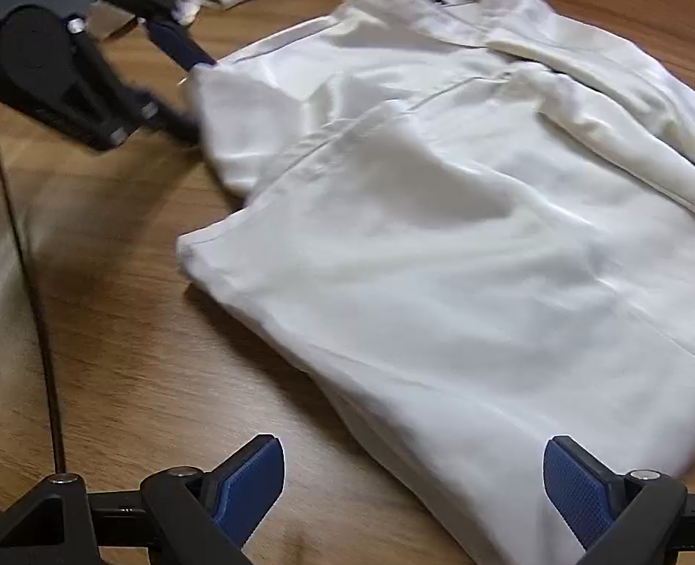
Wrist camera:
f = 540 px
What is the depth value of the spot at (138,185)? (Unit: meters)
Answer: 0.320 m
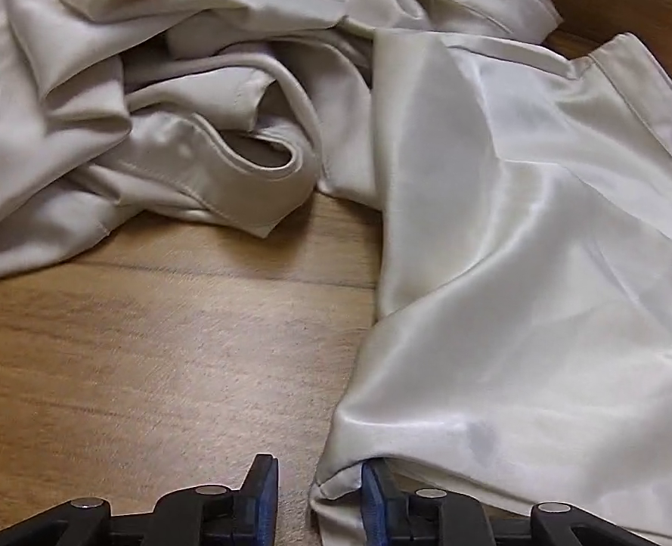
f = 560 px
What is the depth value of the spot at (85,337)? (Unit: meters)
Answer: 0.190 m
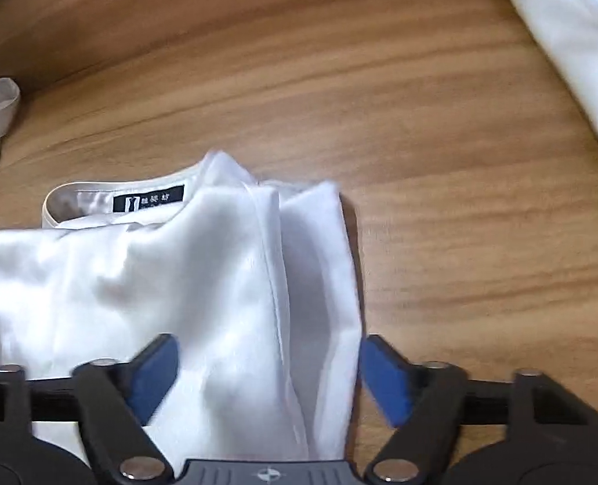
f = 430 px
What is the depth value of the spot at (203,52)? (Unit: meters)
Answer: 0.337 m
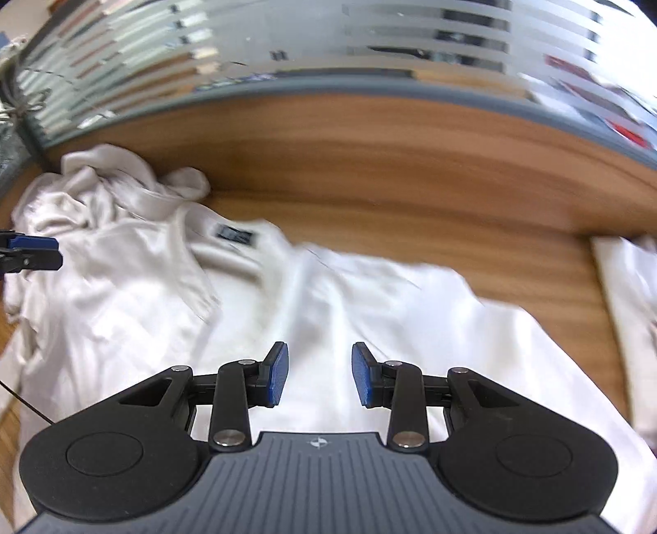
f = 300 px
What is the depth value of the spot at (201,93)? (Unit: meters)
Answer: 0.280 m
